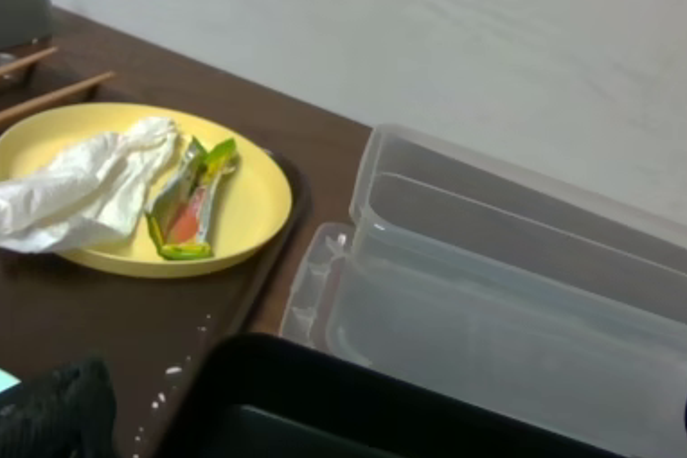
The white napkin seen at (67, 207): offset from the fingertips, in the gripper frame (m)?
Left 0.183 m, down 0.071 m, forward 0.219 m.

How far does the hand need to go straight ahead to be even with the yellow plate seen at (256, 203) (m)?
About 0.300 m.

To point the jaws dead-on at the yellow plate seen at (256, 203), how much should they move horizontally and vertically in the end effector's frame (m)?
Left 0.098 m, down 0.107 m.

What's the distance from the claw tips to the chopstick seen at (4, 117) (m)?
About 0.410 m.

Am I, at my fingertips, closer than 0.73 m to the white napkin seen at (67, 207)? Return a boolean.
True

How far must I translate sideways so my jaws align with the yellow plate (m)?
Left 0.098 m.

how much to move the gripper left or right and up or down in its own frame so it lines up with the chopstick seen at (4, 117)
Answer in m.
Left 0.267 m, down 0.046 m.

